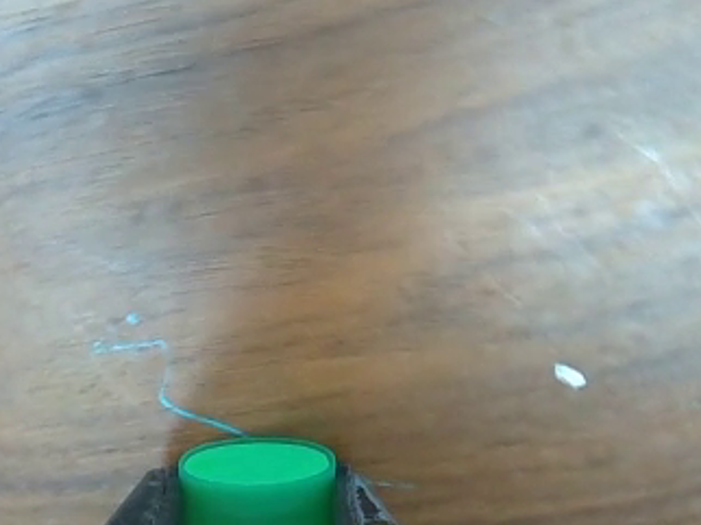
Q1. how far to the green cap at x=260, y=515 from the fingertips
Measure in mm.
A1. The fingertips are 16 millimetres from the green cap at x=260, y=515.

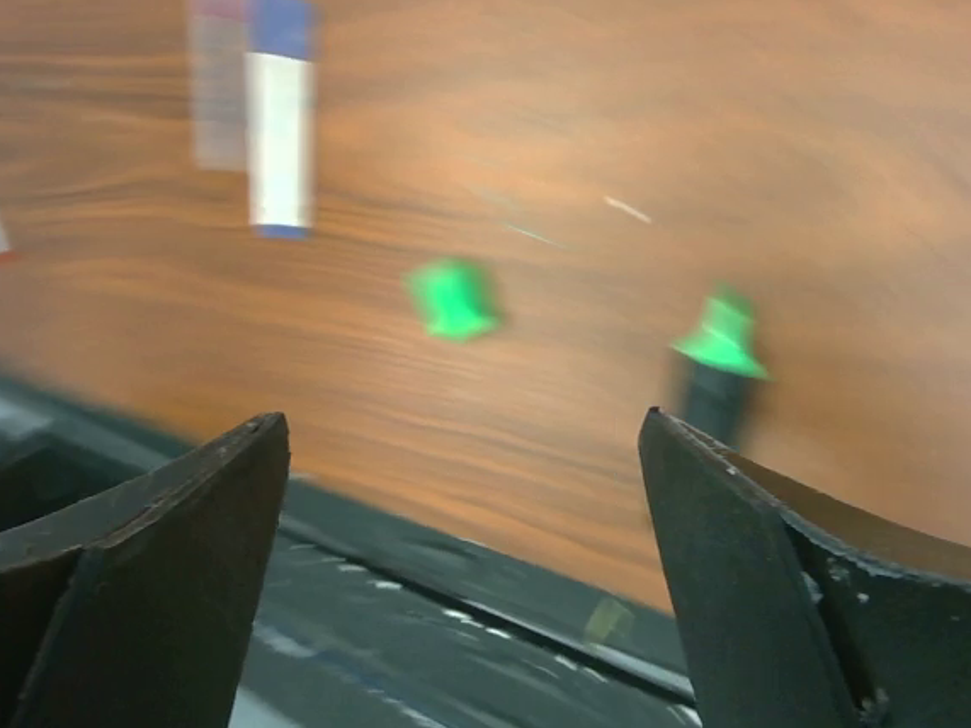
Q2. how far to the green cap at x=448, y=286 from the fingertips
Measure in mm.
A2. The fingertips are 151 millimetres from the green cap at x=448, y=286.

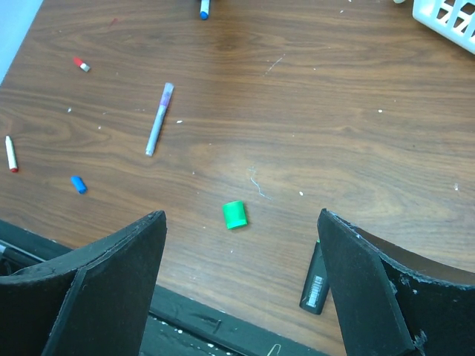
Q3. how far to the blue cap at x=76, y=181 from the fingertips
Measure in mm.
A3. The fingertips are 404 millimetres from the blue cap at x=76, y=181.

